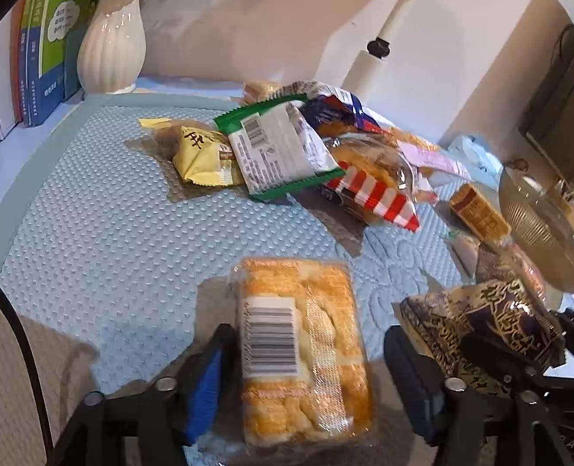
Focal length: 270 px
If you measured from the camera, would the blue mat at (85,235) or the orange bread pack at (305,345) be closer?
The orange bread pack.
How far is the orange bread pack at (305,345) from the blue mat at (85,235)? Roughly is fine.
5 inches.
Depth reading at the point at (212,63)? Roughly is fine.
14 inches.
How far off is the point at (230,388) from whoever took this picture? Roughly is fine.
4 inches.
Please report the distance between the lens and the point at (309,256). Roughly is fine.
7 inches.
What is the distance between the point at (309,256) and the point at (286,367), measured point to point? Roughly is fine.
4 inches.
